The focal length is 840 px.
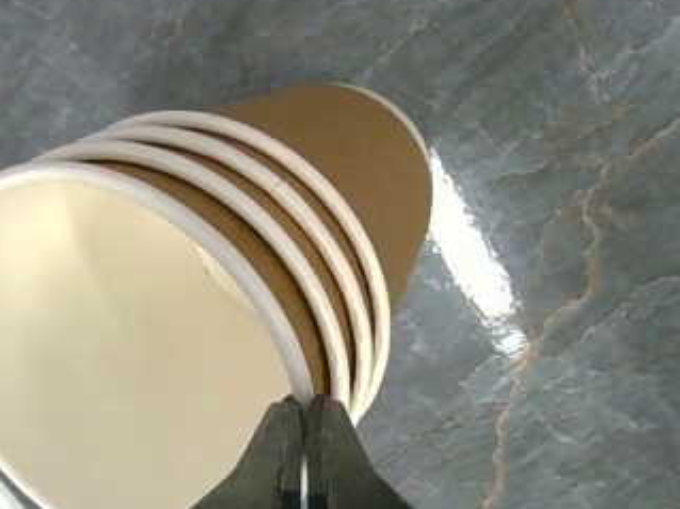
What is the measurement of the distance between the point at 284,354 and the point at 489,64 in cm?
16.8

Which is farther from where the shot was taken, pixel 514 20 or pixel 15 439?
pixel 514 20

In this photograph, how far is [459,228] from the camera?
30.2 cm

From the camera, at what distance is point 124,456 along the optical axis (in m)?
0.192

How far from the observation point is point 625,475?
0.335 meters

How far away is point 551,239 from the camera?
0.987 ft

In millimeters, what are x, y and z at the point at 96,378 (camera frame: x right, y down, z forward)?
(-57, 29, 194)

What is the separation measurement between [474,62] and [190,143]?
14.8 centimetres

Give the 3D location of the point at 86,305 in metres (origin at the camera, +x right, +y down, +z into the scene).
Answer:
(-0.059, 0.012, 0.193)

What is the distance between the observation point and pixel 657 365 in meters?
0.316

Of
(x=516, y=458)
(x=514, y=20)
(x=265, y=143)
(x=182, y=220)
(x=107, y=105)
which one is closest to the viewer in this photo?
(x=182, y=220)

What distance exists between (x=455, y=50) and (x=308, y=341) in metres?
0.162

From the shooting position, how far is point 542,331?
314 millimetres

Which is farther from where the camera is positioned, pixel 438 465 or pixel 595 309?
pixel 438 465

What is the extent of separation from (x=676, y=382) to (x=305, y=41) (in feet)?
0.613

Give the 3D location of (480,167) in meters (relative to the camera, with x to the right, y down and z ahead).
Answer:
(0.048, -0.030, 0.293)

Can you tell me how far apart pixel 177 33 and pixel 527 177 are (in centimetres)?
12.9

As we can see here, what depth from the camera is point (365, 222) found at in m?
0.172

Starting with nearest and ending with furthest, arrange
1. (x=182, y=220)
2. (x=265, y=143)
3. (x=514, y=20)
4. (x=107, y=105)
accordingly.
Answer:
(x=182, y=220), (x=265, y=143), (x=514, y=20), (x=107, y=105)

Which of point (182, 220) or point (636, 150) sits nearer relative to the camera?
point (182, 220)

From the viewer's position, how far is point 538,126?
0.286m

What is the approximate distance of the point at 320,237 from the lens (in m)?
0.155

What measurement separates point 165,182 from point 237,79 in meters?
0.148
